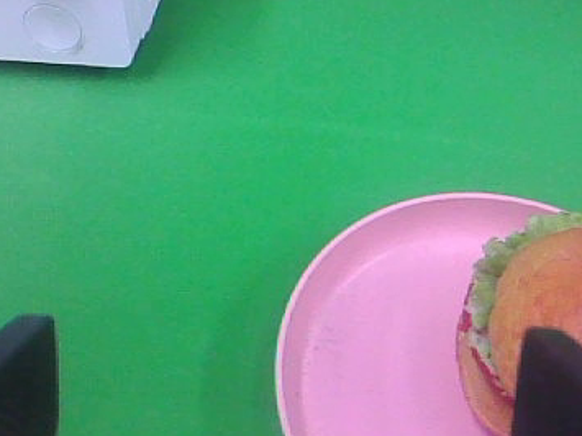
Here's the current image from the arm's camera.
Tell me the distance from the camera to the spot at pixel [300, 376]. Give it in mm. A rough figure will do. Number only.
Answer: 388
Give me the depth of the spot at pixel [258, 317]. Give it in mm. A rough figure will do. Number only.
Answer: 421
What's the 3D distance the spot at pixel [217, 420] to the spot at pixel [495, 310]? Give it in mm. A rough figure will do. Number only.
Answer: 140
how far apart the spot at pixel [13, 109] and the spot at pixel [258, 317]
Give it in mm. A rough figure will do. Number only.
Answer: 224
